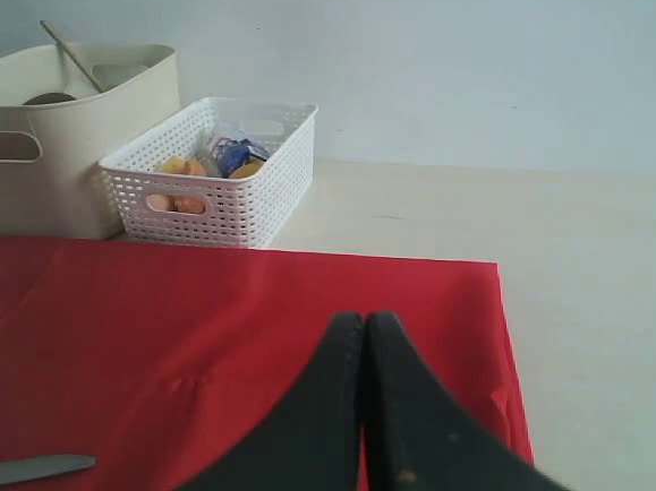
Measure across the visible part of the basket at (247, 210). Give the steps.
True size ≈ 22.9 cm
Edges: (100, 164), (312, 178)
Size in the image = √((312 - 100)² + (178 - 164)²) = 212 px
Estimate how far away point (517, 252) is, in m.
0.527
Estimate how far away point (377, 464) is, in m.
0.084
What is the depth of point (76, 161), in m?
0.497
